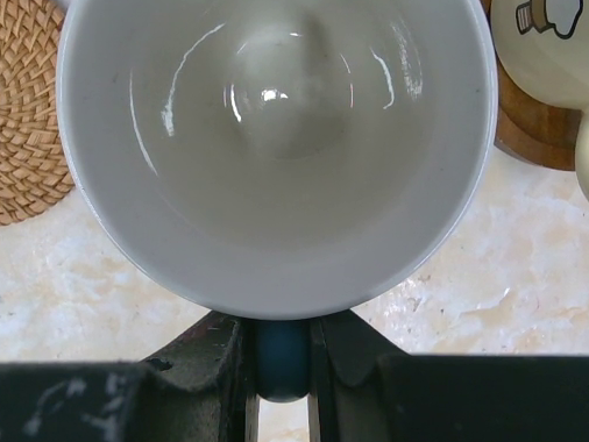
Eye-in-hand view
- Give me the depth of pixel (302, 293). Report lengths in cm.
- Maybe 9.7 centimeters.
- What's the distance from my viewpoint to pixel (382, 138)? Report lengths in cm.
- About 12.4 centimeters.
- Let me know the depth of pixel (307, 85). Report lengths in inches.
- Depth: 6.0 inches.
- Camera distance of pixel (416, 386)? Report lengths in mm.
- Roughly 34 millimeters.
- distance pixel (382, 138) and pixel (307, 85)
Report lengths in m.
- About 0.041 meters, straight-line.
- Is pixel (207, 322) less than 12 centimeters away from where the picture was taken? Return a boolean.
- True
